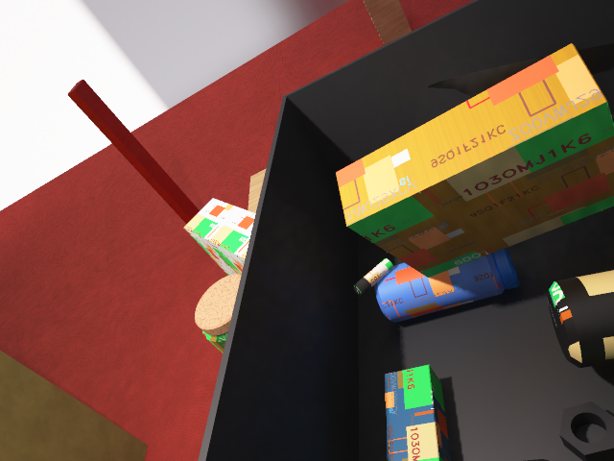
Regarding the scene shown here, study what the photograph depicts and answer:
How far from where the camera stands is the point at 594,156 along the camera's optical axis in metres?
0.370

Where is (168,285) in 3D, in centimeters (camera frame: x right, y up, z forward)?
(-73.2, -29.1, 261.7)

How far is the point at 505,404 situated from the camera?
0.455 meters

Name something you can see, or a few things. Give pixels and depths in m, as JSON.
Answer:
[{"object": "box", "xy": [488, 169], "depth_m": 0.366}, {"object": "jar", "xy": [444, 287], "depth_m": 0.522}, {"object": "battery", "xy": [373, 277], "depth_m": 0.547}]

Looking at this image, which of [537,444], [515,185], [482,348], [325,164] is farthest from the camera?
[325,164]

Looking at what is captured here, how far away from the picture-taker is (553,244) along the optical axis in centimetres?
54.9

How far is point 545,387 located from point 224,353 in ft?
0.959

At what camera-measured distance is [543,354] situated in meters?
0.469

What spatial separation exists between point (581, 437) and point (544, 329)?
0.354 ft

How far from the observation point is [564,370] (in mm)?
449

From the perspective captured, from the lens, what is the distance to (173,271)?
8.851 ft

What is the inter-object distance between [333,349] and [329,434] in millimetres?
93

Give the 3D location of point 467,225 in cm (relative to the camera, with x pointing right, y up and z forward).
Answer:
(14.2, 0.5, 43.7)

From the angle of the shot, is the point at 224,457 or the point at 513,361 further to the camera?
the point at 513,361

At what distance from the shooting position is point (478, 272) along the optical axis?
1.666 ft

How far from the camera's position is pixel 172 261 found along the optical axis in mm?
2779

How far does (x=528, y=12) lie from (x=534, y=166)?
29.0 centimetres

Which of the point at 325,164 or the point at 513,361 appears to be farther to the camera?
the point at 325,164
